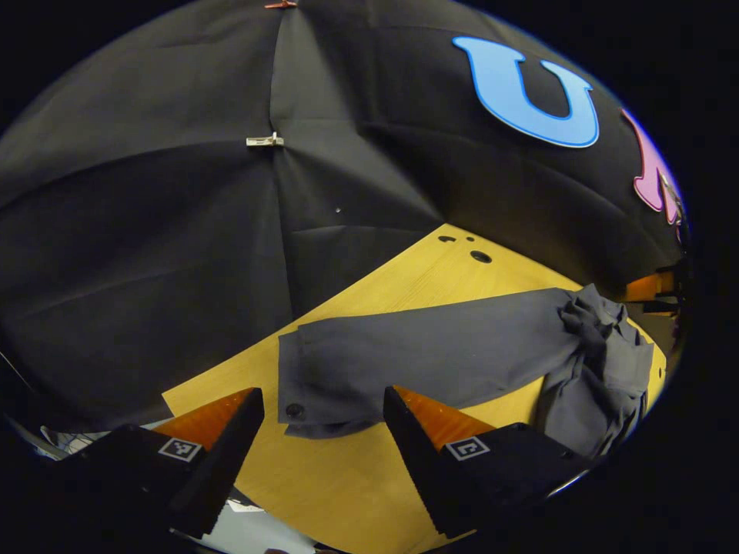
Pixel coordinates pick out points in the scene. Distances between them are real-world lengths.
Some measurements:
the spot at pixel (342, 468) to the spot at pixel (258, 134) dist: 68.9 cm
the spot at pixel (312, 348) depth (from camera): 25.8 cm
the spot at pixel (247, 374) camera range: 21.9 cm
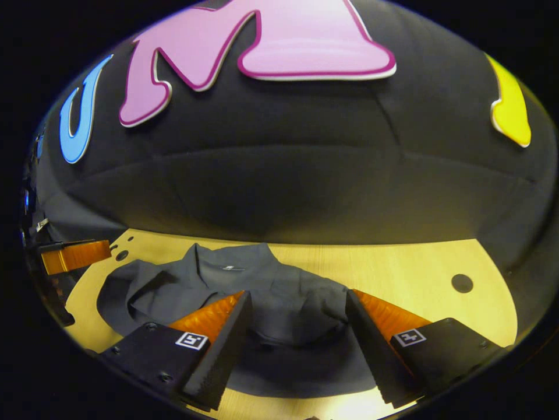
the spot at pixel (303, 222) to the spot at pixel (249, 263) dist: 13.4 cm
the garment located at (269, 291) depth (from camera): 27.6 cm
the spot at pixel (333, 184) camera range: 23.4 cm
